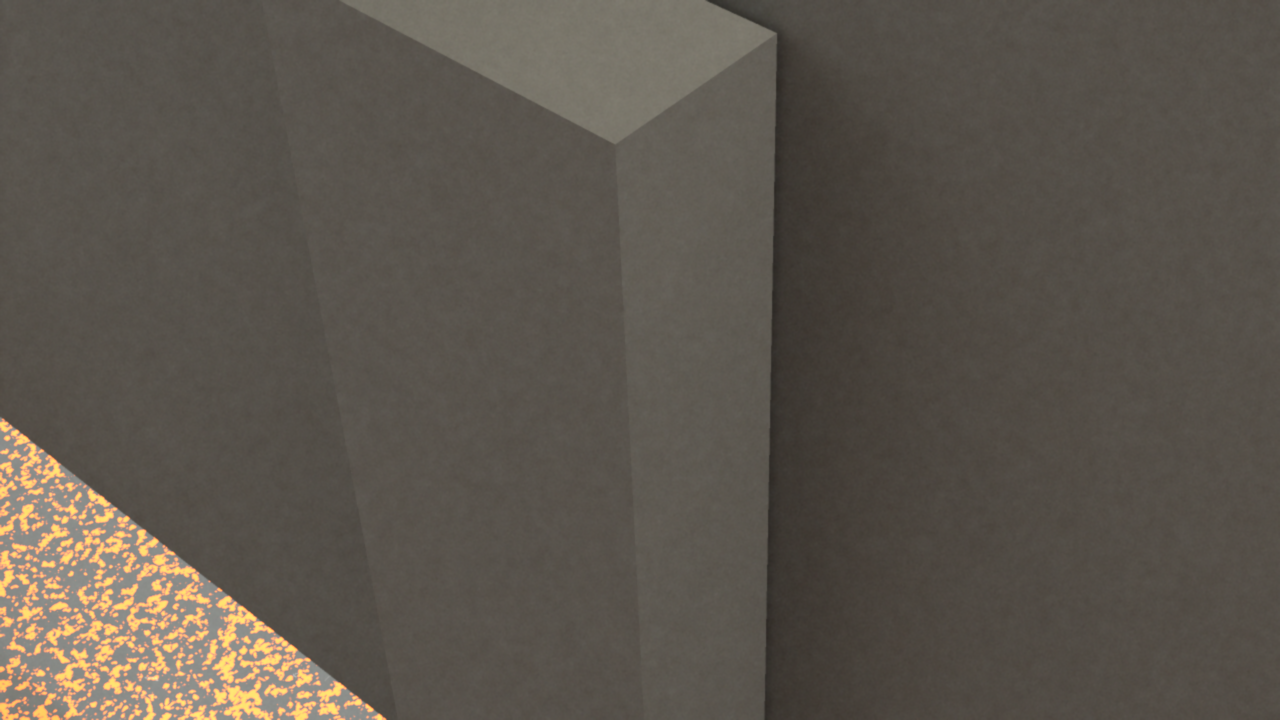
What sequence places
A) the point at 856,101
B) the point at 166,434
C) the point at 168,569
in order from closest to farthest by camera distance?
the point at 856,101 < the point at 166,434 < the point at 168,569

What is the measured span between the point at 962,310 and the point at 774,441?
0.044 metres

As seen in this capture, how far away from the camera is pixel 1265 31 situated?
0.548 ft

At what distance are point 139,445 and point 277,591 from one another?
0.043m

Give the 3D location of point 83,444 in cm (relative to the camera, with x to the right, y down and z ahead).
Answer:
(-12.2, 1.9, 43.4)

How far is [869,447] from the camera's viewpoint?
0.237m

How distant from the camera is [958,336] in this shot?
21.5 centimetres

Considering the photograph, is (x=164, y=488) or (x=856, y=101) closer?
(x=856, y=101)

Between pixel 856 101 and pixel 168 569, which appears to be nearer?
pixel 856 101

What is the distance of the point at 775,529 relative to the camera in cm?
26.1

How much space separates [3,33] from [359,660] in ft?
0.447

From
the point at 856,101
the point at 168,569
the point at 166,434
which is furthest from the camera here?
the point at 168,569

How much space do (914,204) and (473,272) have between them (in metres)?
0.051

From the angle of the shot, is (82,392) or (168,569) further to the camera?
(168,569)

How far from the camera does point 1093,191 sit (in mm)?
190

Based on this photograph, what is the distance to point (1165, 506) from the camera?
0.207 metres

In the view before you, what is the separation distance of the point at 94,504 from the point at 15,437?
3.9cm

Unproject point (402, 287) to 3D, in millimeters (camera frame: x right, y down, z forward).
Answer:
(-29, -9, 239)

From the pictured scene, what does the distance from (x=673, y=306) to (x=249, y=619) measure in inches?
12.78

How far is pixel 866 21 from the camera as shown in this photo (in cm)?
19.9

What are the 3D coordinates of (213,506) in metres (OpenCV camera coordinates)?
(-0.086, 0.030, 0.400)

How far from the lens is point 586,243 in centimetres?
20.6

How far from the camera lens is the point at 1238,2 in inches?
6.59
